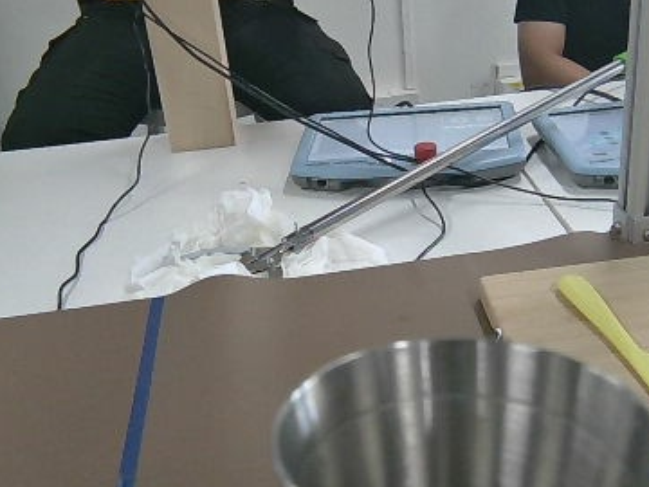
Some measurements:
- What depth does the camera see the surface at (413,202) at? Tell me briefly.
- The depth at the surface at (413,202) is 1004 mm.
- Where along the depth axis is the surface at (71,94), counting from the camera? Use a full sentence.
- The image puts the surface at (71,94) at a depth of 1398 mm.
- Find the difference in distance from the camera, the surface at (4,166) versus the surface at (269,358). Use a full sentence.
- Behind the surface at (269,358), at a greater camera distance, sits the surface at (4,166), by 683 mm.
